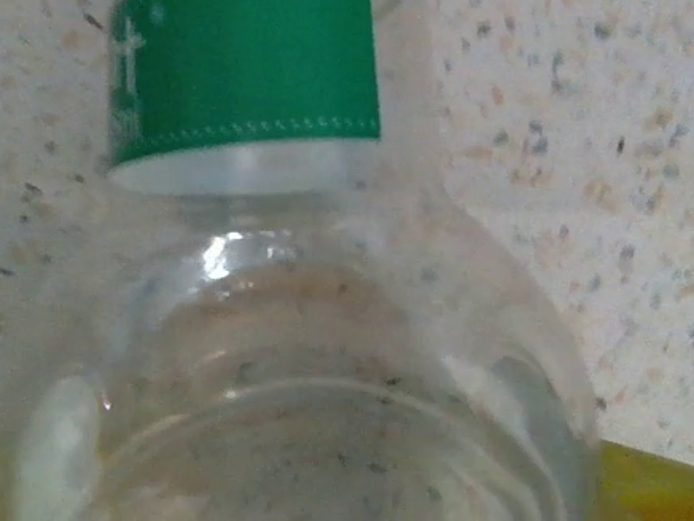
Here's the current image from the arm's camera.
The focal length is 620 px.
### in the picture how much farther away the spot at <541, 40> is than the spot at <600, 504>
Say it as you would aloud.
forty-two millimetres

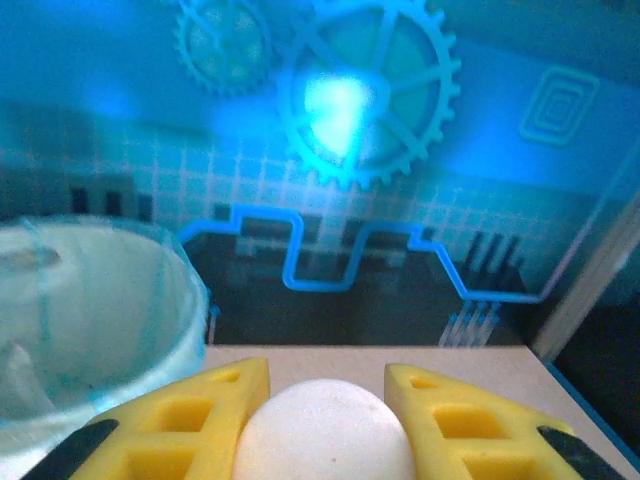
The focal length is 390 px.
### in the picture how much farther away the spot at <539, 187> is than the spot at <28, 215>
Say it as you would aloud.
one hundred sixty-eight millimetres

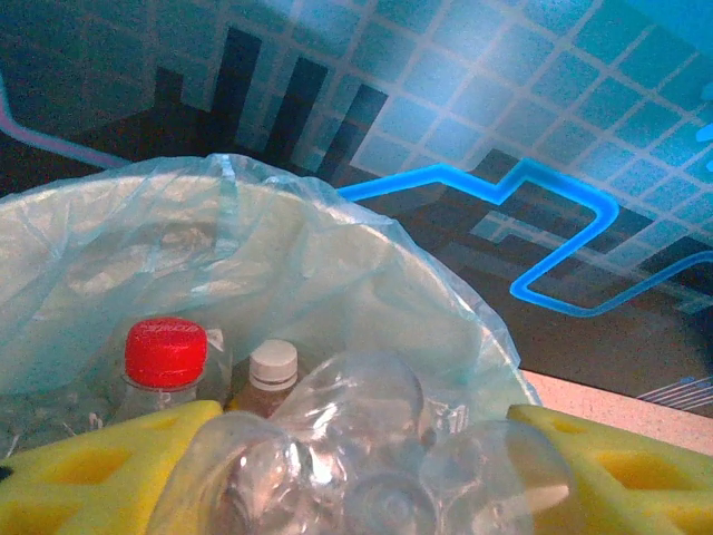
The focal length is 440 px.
### in the picture how much farther away the spot at <566, 37> is than the spot at <262, 229>
Say it as you would aloud.
forty-three millimetres

